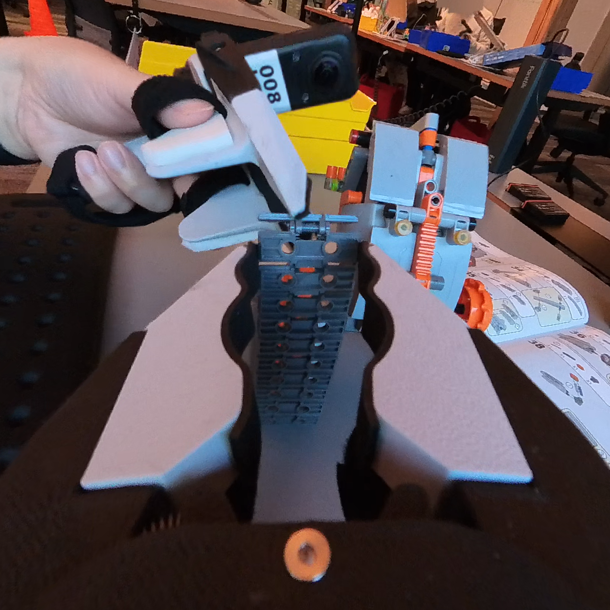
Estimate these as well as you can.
what is distance of point 561,325 to the camera
(A) 27 inches (B) 7 inches (C) 55 inches (D) 14 inches
D
Given point 266,377 and point 320,532, return the one farther from the camera.
(A) point 266,377 (B) point 320,532
A
30 inches — is point 162,305 closer than that to the camera?
(A) Yes (B) No
A
How much distance separates the camera from point 246,353?
(A) 10 inches (B) 5 inches (C) 22 inches (D) 47 inches
A
Give me the range from the camera to point 284,432.
(A) 3 inches (B) 5 inches (C) 9 inches
C
Estimate the camera's range to point 263,427.
(A) 16 inches (B) 9 inches (C) 5 inches (D) 3 inches
B
